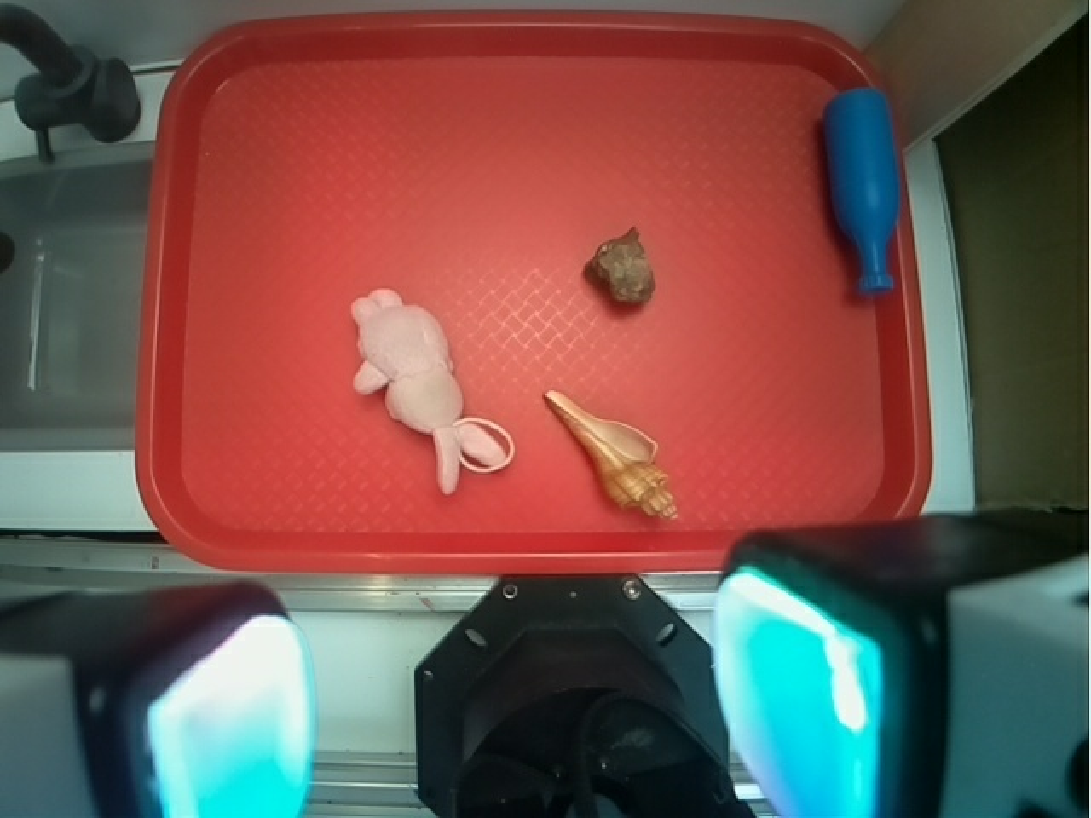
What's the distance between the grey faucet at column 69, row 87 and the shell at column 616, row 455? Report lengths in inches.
13.3 inches
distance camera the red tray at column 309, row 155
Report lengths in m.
0.299 metres
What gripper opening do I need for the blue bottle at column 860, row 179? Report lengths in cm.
3.4 centimetres
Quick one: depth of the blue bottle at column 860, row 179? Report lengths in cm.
28.2 centimetres
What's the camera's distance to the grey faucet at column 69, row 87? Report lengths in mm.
261 millimetres
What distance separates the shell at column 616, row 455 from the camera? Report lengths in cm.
27.2 centimetres
